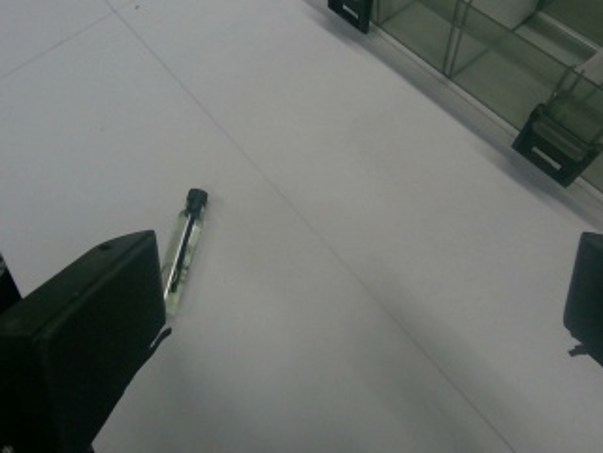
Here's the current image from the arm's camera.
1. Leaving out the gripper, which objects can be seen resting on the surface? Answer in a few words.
A small capped glass vial and a clear-walled container with black clips
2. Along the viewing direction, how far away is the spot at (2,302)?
23.3cm
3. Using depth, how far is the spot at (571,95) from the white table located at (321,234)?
10.1cm
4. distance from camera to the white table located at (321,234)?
16.5cm
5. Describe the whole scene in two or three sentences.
A pale, mostly empty surface with thin lines across it fills the view, with dark gripper fingers at the left and right edges. A slim clear vial with a black cap lies near the left finger. In the upper right corner is part of a clear-walled container with black clips and dividers inside.
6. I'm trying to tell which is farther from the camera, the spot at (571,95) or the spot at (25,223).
the spot at (25,223)
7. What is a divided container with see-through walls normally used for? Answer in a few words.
Storing and sorting items
